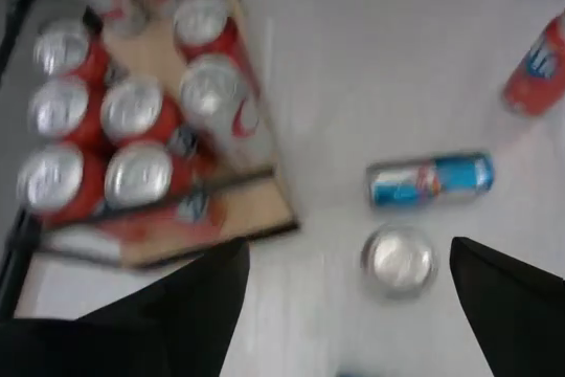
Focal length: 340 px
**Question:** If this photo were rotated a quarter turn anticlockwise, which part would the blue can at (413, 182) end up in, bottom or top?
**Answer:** top

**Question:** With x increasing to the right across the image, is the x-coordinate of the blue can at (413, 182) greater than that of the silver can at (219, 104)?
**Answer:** yes

